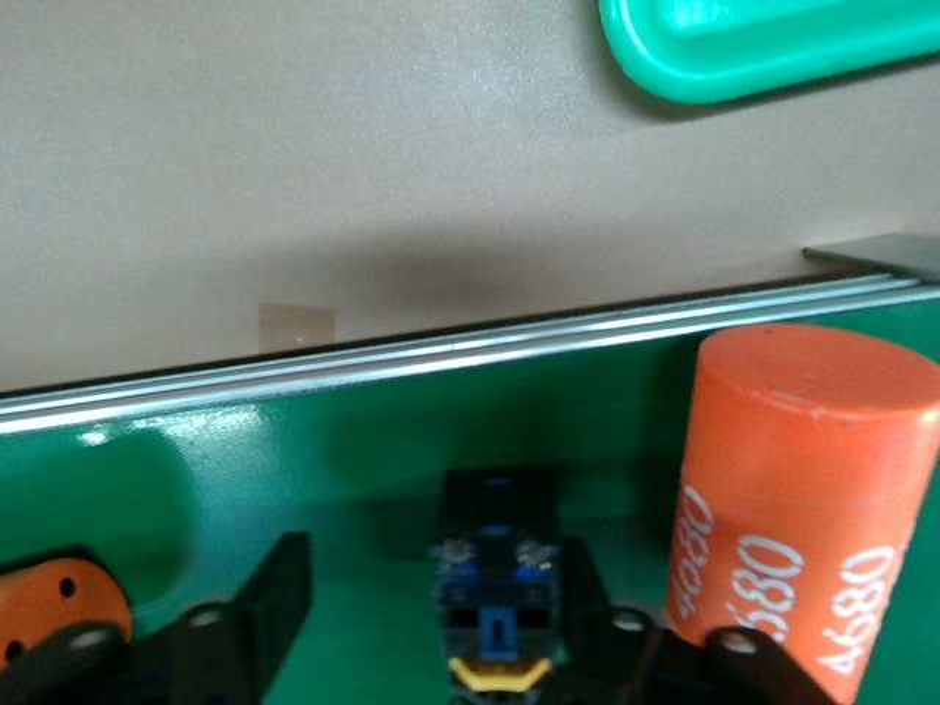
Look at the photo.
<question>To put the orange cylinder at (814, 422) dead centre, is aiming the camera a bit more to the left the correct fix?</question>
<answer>no</answer>
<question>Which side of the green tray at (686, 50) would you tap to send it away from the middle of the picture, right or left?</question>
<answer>left</answer>
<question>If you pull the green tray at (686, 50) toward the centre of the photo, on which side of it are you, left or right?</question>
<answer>left</answer>
